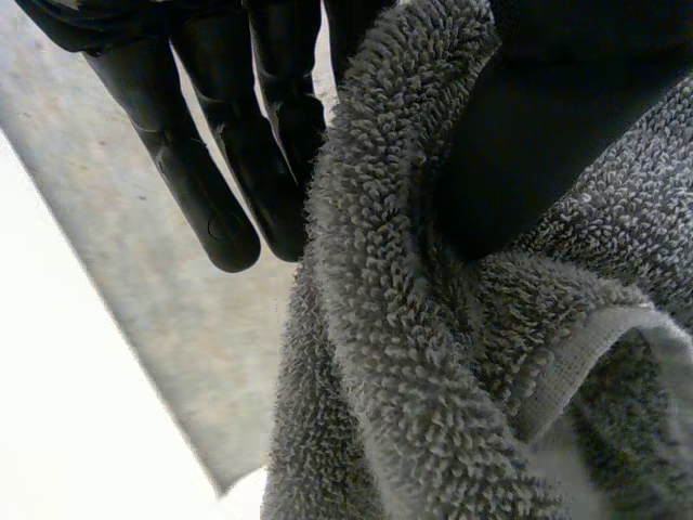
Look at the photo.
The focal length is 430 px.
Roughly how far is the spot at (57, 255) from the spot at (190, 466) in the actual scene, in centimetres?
Roughly 36.9 centimetres
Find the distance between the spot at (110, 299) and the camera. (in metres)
Roughly 0.643 metres
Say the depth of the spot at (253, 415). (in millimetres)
Roughly 694 millimetres
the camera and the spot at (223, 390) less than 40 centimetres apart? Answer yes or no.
No
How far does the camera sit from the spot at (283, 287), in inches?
Roughly 26.3 inches
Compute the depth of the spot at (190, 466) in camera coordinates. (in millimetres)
Roughly 652 millimetres
